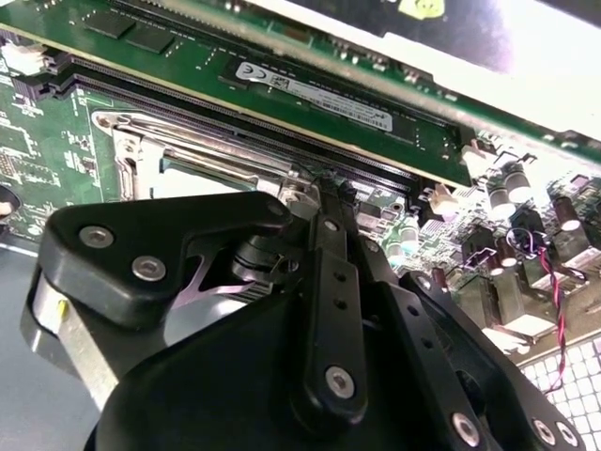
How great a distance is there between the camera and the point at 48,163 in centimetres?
17.4

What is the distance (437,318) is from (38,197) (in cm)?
20.5

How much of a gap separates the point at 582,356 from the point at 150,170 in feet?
0.635

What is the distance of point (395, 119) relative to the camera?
11.6 cm

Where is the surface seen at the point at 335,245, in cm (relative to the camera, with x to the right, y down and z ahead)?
(1.1, 0.7, 11.2)

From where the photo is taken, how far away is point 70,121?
15.3 cm

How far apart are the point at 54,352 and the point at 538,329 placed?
0.180m

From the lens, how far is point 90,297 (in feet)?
0.227

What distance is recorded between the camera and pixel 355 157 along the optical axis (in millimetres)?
141

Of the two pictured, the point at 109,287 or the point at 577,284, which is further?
the point at 577,284

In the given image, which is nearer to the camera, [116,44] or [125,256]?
[125,256]

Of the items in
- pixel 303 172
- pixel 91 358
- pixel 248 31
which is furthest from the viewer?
pixel 303 172

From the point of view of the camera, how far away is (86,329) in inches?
2.63

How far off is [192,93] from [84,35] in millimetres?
33

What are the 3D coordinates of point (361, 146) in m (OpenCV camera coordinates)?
(0.017, -0.021, 0.101)

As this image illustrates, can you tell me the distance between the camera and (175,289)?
0.072m

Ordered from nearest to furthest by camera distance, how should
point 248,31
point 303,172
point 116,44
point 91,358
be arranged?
point 248,31 → point 91,358 → point 116,44 → point 303,172

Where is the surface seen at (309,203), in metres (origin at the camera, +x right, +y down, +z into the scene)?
(0.004, -0.008, 0.145)

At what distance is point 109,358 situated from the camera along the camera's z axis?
0.064m

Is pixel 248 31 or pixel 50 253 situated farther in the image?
pixel 50 253

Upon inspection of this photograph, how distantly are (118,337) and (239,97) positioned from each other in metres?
0.065

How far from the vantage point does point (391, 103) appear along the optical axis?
120mm

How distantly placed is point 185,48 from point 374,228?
102mm
